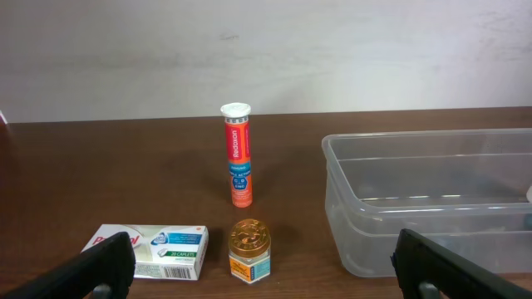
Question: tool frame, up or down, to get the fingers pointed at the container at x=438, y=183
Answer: Down

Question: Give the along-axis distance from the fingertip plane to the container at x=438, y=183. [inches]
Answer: Around 9 inches

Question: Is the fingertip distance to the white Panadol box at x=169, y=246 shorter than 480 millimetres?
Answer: Yes

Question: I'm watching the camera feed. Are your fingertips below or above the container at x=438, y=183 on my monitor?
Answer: Below

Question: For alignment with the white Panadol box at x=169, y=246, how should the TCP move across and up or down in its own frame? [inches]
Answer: Left by 4 inches, down by 5 inches

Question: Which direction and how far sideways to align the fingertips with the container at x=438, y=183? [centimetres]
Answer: Right by 23 centimetres

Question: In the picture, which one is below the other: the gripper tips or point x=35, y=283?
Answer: Point x=35, y=283

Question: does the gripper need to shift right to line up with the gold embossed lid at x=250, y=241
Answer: No

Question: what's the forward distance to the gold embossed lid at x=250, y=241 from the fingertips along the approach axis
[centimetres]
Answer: Around 11 centimetres

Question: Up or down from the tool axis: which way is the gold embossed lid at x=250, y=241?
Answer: Down

